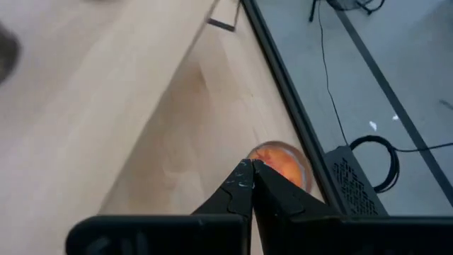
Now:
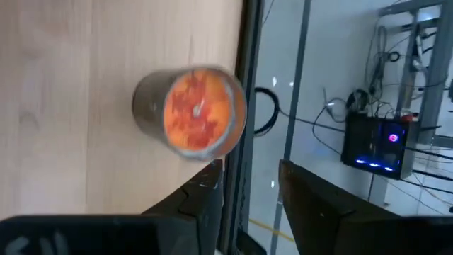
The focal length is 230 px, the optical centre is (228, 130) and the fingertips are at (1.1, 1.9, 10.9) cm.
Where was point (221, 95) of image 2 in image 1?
[286, 158]
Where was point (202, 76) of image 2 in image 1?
[264, 151]
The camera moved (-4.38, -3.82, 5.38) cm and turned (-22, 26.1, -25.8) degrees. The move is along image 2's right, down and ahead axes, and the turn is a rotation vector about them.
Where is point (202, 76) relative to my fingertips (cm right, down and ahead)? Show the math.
Same point in image 1: (264, 151)
Lens distortion: small
Without the rotation = (264, 151) rotated by (22, -26.1, 25.8) degrees = (166, 51)
Shift in x = 166 − 202 = -36 px
Pixels from centre = 166 − 228 = -62 px
Depth = (focal length × move right − pixels from centre × move ahead) ÷ shift = (230 × (-4.38) − (-62) × 5.38) ÷ (-36) = (-1007.4 − (-333.56)) ÷ (-36) = -673.84 ÷ (-36) = 18.7 cm
Right of the camera = (x − centre x) × depth ÷ focal length = (202 − 228) × 18.7 ÷ 230 = -2.1 cm
Down from the camera = (y − centre y) × depth ÷ focal length = (76 − 130) × 18.7 ÷ 230 = -4.4 cm
From the fingertips = (right, down, depth) − fingertips = (-2.1, -4.4, 18.7) − (1.1, 1.9, 10.9) = (-3.2, -6.3, 7.8) cm
Between the fingers? no
